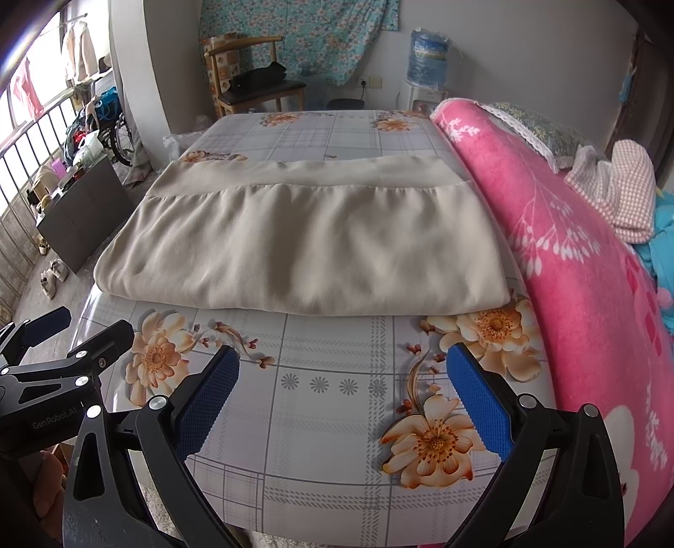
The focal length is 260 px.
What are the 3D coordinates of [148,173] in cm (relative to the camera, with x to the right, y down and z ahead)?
(-132.4, -69.9, 127.7)

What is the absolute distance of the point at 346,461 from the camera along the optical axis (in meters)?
0.160

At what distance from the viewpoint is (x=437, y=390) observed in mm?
192

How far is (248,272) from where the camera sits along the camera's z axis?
218 mm

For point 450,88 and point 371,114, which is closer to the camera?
point 371,114

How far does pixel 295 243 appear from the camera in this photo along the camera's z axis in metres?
0.243

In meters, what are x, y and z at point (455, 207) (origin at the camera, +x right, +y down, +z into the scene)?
(0.129, -0.081, 0.275)

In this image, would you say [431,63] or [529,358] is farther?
[431,63]

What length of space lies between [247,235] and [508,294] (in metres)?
0.255

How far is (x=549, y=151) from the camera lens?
369mm

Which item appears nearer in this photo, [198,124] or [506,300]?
[506,300]

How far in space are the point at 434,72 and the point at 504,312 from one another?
161.0 centimetres

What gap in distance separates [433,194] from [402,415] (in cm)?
24.3

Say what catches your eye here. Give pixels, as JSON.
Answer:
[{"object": "rolled pink blanket", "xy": [581, 270]}, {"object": "checked cloth", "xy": [624, 190]}]

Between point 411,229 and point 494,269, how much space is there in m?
0.094

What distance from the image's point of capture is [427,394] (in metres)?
0.191

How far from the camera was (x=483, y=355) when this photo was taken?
0.651 ft

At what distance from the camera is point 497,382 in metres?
0.072
